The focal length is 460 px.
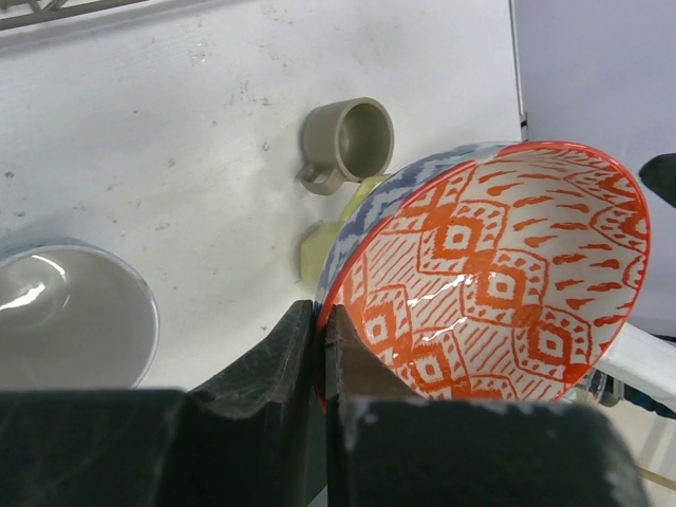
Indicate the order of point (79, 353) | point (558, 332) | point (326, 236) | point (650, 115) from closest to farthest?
point (558, 332)
point (79, 353)
point (326, 236)
point (650, 115)

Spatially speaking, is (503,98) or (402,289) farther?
(503,98)

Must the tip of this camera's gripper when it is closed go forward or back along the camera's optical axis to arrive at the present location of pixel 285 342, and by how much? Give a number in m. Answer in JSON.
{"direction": "back", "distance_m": 0.046}

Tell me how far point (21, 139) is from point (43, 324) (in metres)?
0.11

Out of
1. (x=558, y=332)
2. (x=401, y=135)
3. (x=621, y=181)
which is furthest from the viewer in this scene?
(x=401, y=135)

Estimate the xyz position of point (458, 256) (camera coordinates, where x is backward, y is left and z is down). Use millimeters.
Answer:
(-183, -48, 1)

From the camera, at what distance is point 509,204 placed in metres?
0.17

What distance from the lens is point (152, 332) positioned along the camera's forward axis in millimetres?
219

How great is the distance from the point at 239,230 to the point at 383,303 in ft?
0.69

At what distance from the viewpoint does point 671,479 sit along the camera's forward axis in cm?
213.8

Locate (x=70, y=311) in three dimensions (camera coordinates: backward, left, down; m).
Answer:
(-0.279, 0.165, 0.035)

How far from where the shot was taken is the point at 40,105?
259 millimetres

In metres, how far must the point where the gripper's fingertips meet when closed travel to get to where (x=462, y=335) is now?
0.07

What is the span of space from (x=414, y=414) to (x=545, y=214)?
15.2 cm

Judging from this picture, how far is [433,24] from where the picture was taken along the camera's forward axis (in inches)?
18.78

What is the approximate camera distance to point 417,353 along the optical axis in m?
0.19

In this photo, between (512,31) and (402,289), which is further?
(512,31)

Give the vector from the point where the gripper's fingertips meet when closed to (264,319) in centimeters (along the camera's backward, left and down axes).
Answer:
(-24.3, 5.8, 3.8)

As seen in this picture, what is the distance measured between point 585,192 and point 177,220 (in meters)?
0.26

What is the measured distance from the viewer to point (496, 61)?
569 mm

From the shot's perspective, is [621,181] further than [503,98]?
No

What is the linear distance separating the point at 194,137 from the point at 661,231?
658mm

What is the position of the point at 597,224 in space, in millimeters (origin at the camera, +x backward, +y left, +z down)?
(-155, -89, -10)

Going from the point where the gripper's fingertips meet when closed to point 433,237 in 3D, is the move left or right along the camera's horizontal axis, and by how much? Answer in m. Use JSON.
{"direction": "right", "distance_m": 0.042}

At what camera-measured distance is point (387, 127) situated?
379 mm

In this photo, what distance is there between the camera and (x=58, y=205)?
0.27m

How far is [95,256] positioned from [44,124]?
0.10 metres
